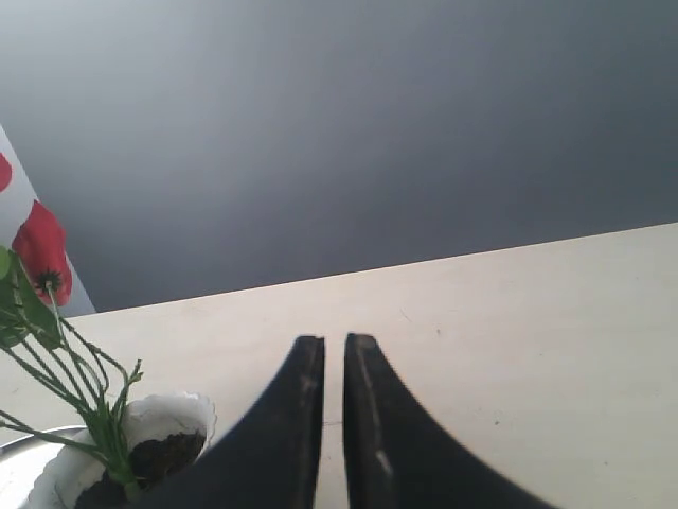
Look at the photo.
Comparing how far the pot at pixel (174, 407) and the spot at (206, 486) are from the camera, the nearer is the spot at (206, 486).
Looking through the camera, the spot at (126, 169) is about 109.7 cm away.
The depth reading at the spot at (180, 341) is 70.1 cm.
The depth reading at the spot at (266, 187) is 103.7 cm.
